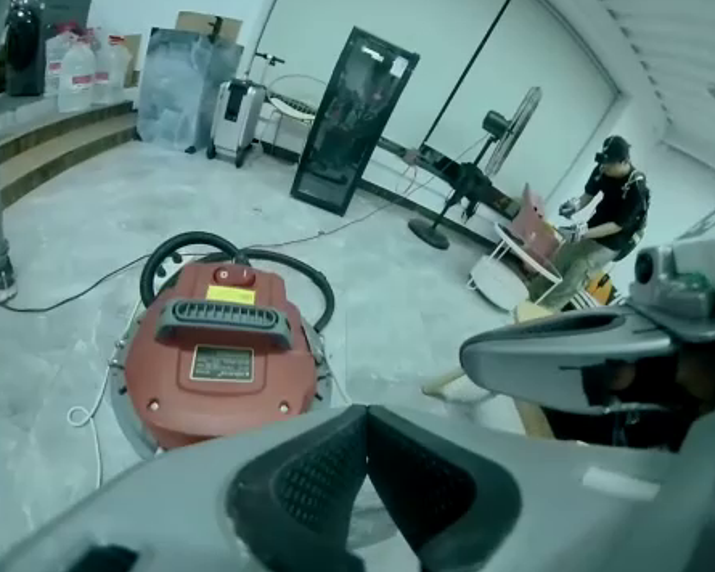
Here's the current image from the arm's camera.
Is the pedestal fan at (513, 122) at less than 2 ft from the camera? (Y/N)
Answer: N.
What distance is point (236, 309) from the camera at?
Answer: 0.8 ft or so.
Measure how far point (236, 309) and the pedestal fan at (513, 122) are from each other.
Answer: Straight line: 7.0 ft.
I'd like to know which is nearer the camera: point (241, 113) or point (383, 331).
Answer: That would be point (383, 331).
